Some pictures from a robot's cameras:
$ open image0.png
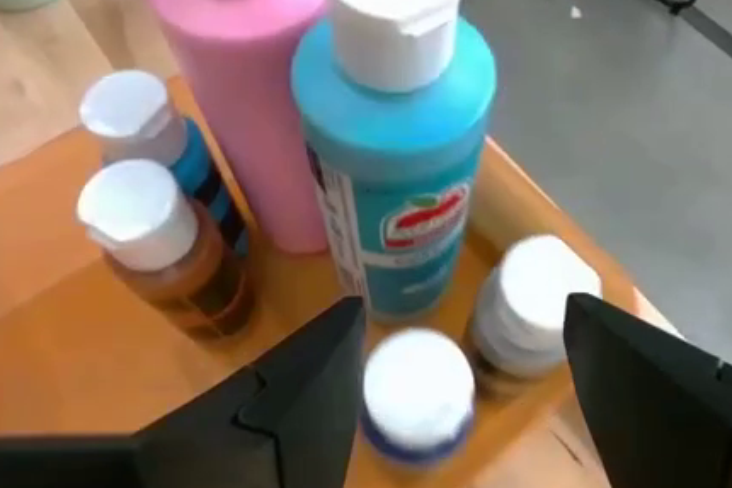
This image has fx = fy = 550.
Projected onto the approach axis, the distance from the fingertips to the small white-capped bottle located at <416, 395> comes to 1.2 centimeters.
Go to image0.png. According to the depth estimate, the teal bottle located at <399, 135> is 12.3 centimeters from the camera.
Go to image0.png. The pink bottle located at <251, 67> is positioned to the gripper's left.
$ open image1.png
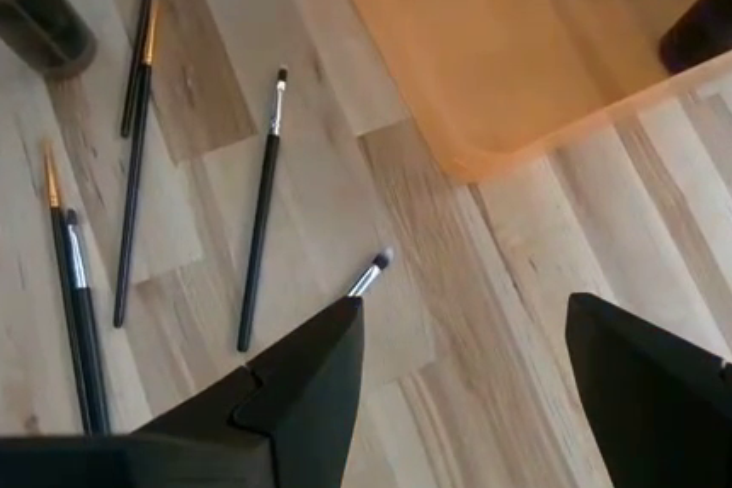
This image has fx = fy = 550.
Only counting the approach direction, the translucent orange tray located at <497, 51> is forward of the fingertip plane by 22.2 centimeters.
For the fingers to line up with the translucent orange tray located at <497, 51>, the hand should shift 3.1 centimeters to the right.
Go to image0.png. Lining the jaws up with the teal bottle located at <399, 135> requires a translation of 1.6 centimeters to the left and 3.0 centimeters up.
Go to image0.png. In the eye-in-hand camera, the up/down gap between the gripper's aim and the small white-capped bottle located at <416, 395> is 2.9 centimeters down.
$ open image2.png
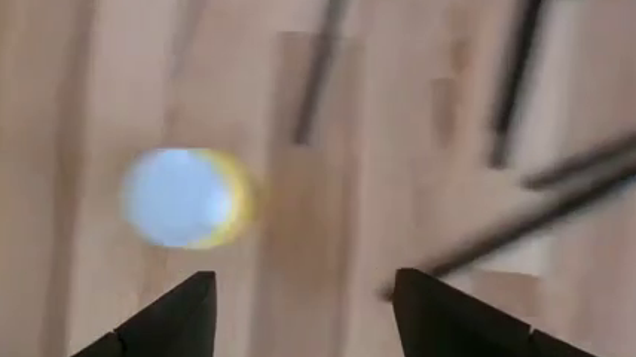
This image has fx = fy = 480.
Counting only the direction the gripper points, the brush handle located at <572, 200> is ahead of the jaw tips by 10.8 centimeters.
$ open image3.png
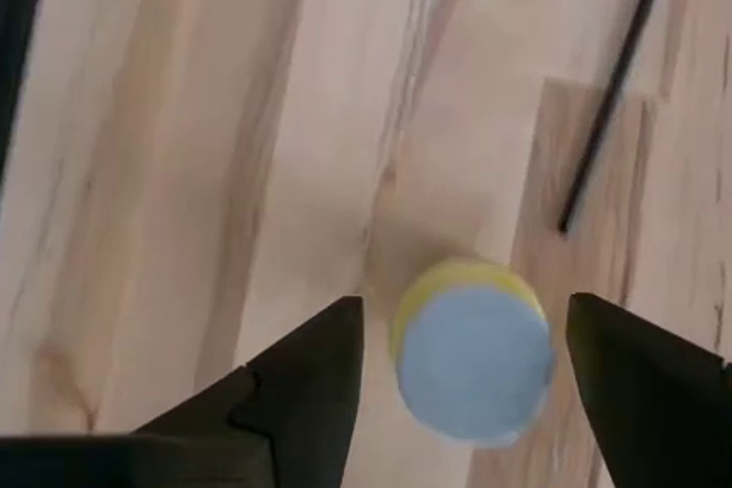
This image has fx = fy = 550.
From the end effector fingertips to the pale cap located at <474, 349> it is 1.8 centimeters.
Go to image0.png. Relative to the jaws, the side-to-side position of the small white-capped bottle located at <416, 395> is 1.2 centimeters to the left.
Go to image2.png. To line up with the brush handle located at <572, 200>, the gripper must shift right.
